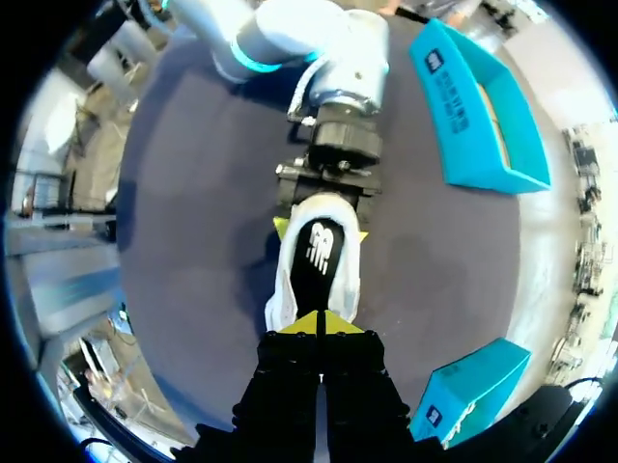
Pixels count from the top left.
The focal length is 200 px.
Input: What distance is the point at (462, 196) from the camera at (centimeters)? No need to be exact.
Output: 33 centimeters
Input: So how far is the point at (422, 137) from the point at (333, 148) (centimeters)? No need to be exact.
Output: 25 centimeters
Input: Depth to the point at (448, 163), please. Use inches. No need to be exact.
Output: 12 inches
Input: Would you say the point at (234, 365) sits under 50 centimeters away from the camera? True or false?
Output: True
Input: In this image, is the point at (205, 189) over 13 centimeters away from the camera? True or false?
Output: True
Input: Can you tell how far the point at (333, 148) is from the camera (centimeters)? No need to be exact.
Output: 18 centimeters
